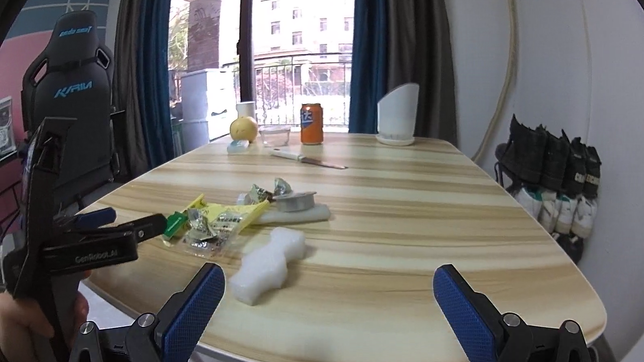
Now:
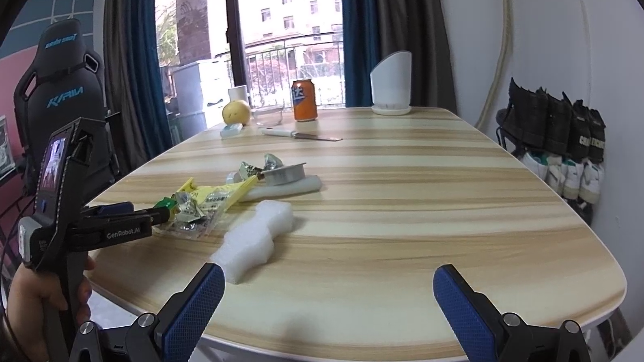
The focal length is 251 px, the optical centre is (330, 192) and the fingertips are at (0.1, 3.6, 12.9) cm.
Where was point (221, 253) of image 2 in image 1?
[239, 276]
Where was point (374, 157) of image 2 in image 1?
[378, 189]
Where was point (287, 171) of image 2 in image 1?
[299, 199]
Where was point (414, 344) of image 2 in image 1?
out of view
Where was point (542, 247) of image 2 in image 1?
[530, 284]
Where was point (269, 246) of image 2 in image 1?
[284, 272]
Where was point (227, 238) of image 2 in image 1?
[244, 261]
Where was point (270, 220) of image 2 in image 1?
[286, 247]
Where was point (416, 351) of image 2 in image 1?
out of view
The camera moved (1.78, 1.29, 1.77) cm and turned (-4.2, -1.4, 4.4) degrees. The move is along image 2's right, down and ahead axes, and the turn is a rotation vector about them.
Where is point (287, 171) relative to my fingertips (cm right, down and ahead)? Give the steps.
Match in image 1: (299, 199)
Lens distortion: small
Without the rotation = (299, 199) rotated by (4.2, 1.4, -4.4) degrees = (305, 183)
Parallax in x = 305 - 287 = 18 px
Pixels from centre = 305 - 330 = -25 px
Depth = (focal length * move right - pixels from centre * move ahead) / parallax = (251 * 1.78 - (-25) * 1.77) / 18 = (446.78 - (-44.25)) / 18 = 491.03 / 18 = 27.3 cm
Right of the camera = (x - centre x) * depth / focal length = (287 - 330) * 27.3 / 251 = -4.7 cm
Down from the camera = (y - centre y) * depth / focal length = (171 - 192) * 27.3 / 251 = -2.3 cm
From the fingertips = (right, down, depth) - fingertips = (-4.7, -2.3, 27.3) - (0.1, 3.6, 12.9) = (-4.8, -5.9, 14.4) cm
Would closing now pinch that exact spot? no
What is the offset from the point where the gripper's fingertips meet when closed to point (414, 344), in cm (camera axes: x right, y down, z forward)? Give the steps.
Match in image 1: out of view, so can't triangulate
Estimated depth ~ 11.4 cm
Right of the camera ~ 4.7 cm
Down from the camera ~ 8.4 cm
From the fingertips = (right, down, depth) - fingertips = (4.7, 8.4, 11.4) - (0.1, 3.6, 12.9) = (4.6, 4.8, -1.5) cm
Would closing now pinch that exact spot? no
